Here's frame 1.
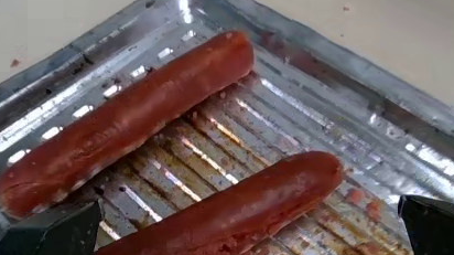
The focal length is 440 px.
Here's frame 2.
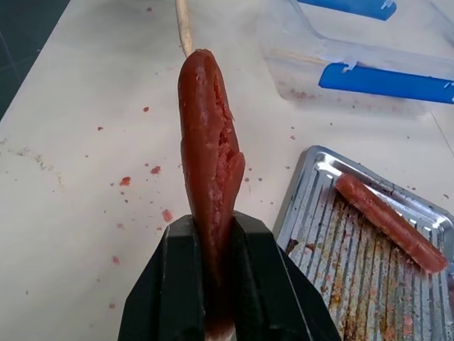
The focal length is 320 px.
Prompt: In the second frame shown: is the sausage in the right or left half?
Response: right

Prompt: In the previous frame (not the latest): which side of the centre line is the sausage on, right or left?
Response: left

